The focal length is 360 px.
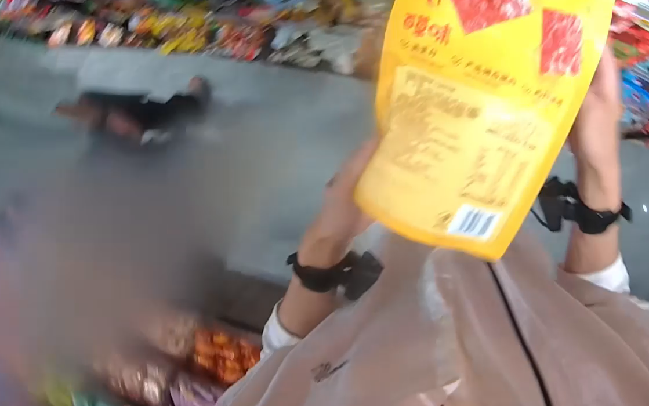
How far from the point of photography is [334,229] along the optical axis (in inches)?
13.85

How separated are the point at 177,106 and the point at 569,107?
1.722m

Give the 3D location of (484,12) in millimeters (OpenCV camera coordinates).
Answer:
(111, -134, 209)

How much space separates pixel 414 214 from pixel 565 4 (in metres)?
0.202

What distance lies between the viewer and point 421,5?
22.3 centimetres

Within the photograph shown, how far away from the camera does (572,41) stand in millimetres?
190

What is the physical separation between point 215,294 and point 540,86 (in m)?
1.448

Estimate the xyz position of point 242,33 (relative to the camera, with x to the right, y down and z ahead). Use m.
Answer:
(-0.379, -0.724, 1.418)

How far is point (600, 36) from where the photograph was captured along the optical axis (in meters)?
0.180

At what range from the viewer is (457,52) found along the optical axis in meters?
0.224

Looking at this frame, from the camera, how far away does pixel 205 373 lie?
108.5 cm

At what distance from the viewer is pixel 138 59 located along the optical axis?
1598mm

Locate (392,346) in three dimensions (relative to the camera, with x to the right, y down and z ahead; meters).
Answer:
(0.056, 0.131, 0.302)

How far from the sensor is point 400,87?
262 millimetres

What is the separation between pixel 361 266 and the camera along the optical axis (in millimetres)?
396
